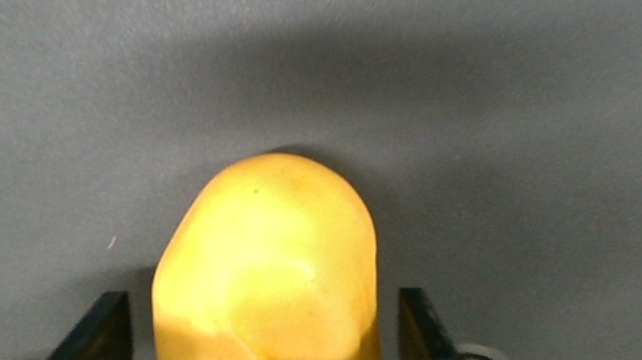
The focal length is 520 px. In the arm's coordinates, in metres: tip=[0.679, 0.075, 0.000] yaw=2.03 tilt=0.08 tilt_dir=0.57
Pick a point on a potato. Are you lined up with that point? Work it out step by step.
Potato: pixel (270, 300)
Spot straight below the gripper: (266, 329)
Error right in the picture ≈ 0.006 m
Error up in the picture ≈ 0.036 m
Picture right, in the arm's axes = (cos(yaw), sin(yaw)) = (cos(2.03), sin(2.03)) = (-0.443, 0.896)
Picture up, in the arm's axes = (-sin(yaw), cos(yaw)) = (-0.896, -0.443)
Move = error right × picture right + error up × picture up = 0.006 × (-0.443, 0.896) + 0.036 × (-0.896, -0.443) = (-0.035, -0.011) m
New position = tip + move = (0.679, 0.075) + (-0.035, -0.011) = (0.644, 0.064) m
Distance to move = √((-0.035)² + (-0.011)²) = 0.037 m
Lined up (within 0.02 m)? 0.037 ≥ 0.02, so no
